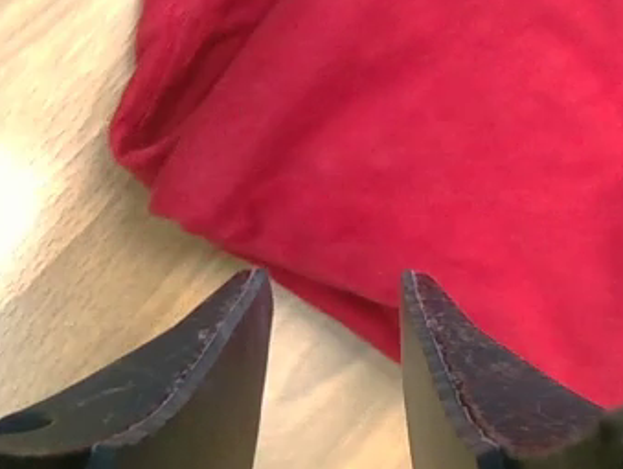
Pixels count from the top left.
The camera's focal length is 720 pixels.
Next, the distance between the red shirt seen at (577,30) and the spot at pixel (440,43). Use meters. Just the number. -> 0.048
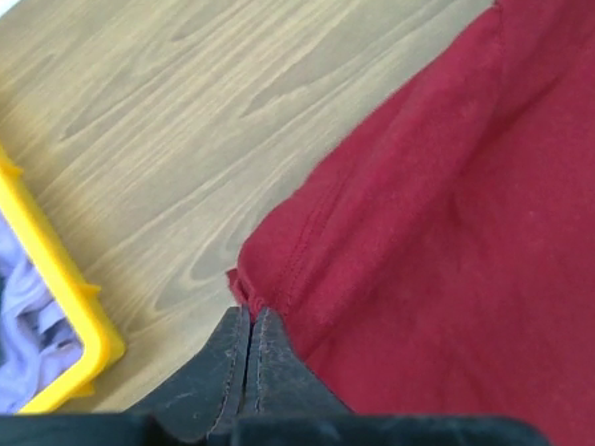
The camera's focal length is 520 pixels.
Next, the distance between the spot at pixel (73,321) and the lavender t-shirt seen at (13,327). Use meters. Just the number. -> 0.068
